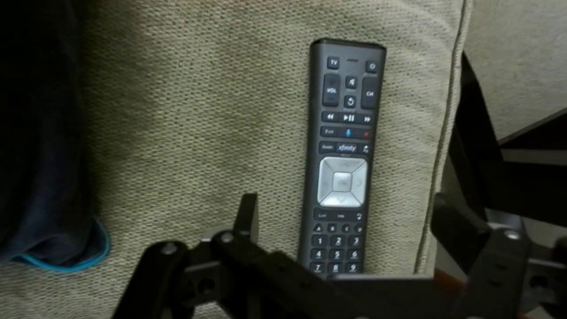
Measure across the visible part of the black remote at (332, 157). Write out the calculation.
Physical span ≈ 4.4 cm
Edge pixels: (307, 155), (371, 162)
Apparent span = √((371 - 307)² + (162 - 155)²) = 64 px
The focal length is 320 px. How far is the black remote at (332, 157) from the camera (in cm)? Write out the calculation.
Depth = focal length · physical span / apparent span = 320 · 4.4 / 64 = 22.0 cm
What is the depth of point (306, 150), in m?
0.237
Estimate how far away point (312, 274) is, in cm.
9.0
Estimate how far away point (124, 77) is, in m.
0.211
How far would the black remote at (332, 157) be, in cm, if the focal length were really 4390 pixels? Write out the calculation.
Depth = focal length · physical span / apparent span = 4390 · 4.4 / 64 = 301.8 cm
